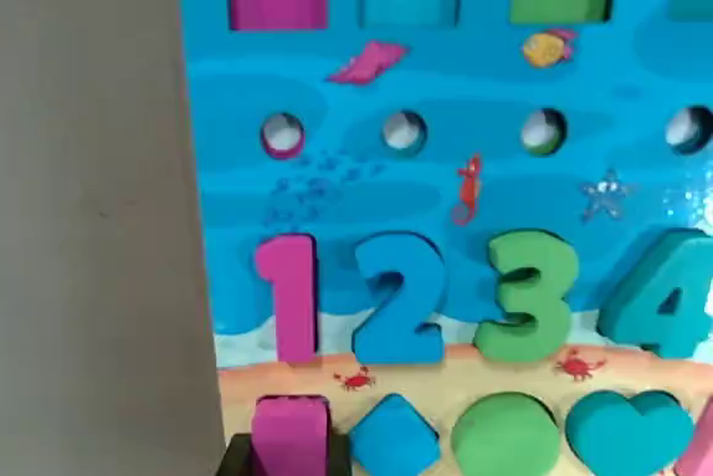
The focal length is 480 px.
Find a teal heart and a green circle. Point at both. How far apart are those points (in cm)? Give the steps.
Teal heart: at (626, 439), depth ≈ 14.8 cm
Green circle: at (504, 439), depth ≈ 15.0 cm
Gap in the image plane ≈ 3.7 cm
Depth gap = 15.0 − 14.8 = 0.2 cm
Total distance = √(gap in the image plane² + depth gap²) = √(3.7² + 0.2²) = 3.7 cm
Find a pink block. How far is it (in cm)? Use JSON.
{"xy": [288, 424], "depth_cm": 14.2}
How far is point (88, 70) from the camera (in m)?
0.129
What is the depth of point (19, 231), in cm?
14.5
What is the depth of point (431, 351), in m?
0.140
